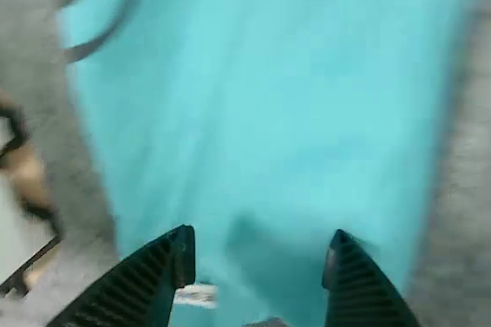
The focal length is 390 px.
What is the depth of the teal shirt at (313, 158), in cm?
15.3
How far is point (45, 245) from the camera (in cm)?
20.7
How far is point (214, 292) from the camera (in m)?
0.188
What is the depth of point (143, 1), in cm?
13.5
